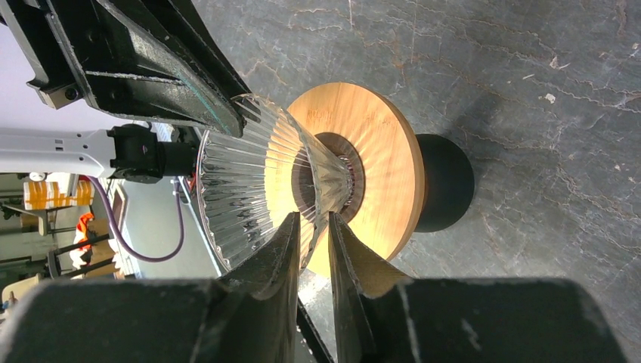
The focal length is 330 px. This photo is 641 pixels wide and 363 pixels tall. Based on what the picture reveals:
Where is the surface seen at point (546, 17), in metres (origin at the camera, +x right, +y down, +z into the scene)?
(0.170, -0.123, 0.240)

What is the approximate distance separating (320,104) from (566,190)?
0.624 ft

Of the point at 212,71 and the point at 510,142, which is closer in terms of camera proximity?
the point at 212,71

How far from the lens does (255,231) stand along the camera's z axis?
0.691 ft

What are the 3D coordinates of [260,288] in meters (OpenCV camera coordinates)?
(-0.013, 0.023, 0.069)

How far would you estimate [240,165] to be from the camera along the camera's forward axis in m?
0.208

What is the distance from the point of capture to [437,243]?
0.993 feet

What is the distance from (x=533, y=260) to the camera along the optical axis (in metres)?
0.251

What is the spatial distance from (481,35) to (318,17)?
0.200 meters

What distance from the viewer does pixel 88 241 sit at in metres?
2.765

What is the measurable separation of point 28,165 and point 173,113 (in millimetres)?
393

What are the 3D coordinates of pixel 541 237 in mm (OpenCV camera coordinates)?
(170, 42, 247)

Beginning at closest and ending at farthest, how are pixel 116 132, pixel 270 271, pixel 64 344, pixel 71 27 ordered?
pixel 64 344, pixel 270 271, pixel 71 27, pixel 116 132

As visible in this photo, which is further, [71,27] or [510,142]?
[510,142]

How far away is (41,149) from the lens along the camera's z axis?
425mm

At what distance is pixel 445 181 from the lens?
0.271 meters

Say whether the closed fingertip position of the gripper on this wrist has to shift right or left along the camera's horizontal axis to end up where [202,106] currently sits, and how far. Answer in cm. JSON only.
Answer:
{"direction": "left", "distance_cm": 5.6}

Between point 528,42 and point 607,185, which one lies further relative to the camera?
point 528,42

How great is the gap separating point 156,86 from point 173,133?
1.733 feet

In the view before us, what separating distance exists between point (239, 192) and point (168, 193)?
566 mm

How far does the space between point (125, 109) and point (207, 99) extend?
55 millimetres

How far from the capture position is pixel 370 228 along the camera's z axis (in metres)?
0.181

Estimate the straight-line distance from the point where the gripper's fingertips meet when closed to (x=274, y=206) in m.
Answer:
0.071

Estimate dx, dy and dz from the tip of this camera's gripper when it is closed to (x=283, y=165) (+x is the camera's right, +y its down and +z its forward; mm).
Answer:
(-20, -28, 54)

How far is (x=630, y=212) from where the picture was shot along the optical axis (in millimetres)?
213

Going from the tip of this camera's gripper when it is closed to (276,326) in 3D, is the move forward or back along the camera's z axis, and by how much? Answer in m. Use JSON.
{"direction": "back", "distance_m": 0.092}

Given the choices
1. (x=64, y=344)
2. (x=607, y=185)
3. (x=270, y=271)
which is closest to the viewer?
(x=64, y=344)
